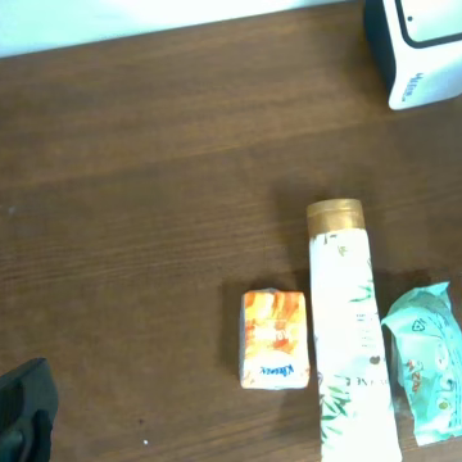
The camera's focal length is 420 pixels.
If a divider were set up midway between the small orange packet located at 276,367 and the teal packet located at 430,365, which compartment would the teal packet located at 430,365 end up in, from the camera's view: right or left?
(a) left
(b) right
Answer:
(b)
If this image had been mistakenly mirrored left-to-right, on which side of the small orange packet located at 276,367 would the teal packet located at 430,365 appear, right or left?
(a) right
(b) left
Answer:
(b)
